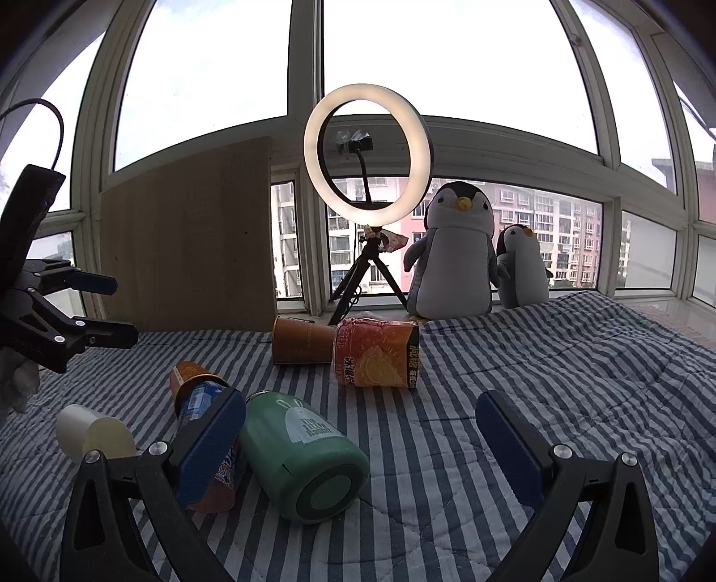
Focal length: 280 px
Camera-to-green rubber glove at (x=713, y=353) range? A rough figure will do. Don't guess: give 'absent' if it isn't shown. absent
Can you estimate how far the spot at pixel (x=198, y=143) is from the spot at pixel (x=234, y=199)? A rough figure will do. Roughly 8 inches.
The spot at pixel (x=427, y=478) and the spot at pixel (x=276, y=383): which is further from the camera? the spot at pixel (x=276, y=383)
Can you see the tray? no
The striped bed at (x=560, y=358) is less than 8 inches from camera, true? Don't guess: give 'absent' if it isn't shown. no
